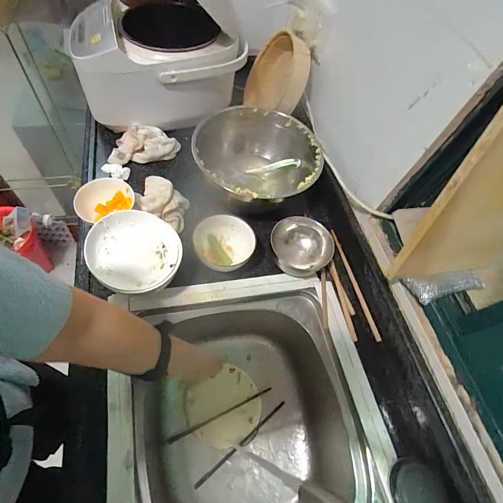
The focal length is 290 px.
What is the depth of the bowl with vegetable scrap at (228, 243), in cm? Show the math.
Endpoints: (192, 243), (256, 243)
Real size ≈ 12.2 cm
Apparent size = 256 - 192 = 64 px
Distance from the camera = focal length × real size / apparent size = 290 × 12.2 / 64 = 55.3 cm
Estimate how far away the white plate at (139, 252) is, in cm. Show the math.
Endpoints: (83, 252), (182, 252)
Real size ≈ 16.8 cm
Apparent size = 182 - 83 = 99 px
Distance from the camera = focal length × real size / apparent size = 290 × 16.8 / 99 = 49.2 cm
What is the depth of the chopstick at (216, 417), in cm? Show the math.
Endpoints: (164, 443), (271, 389)
Real size ≈ 24.9 cm
Apparent size = √((271 - 164)² + (443 - 389)²) = 120 px
Distance from the camera = focal length × real size / apparent size = 290 × 24.9 / 120 = 60.2 cm
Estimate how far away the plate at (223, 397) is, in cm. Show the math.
Endpoints: (189, 426), (256, 385)
Real size ≈ 16.4 cm
Apparent size = √((256 - 189)² + (426 - 385)²) = 79 px
Distance from the camera = focal length × real size / apparent size = 290 × 16.4 / 79 = 60.2 cm
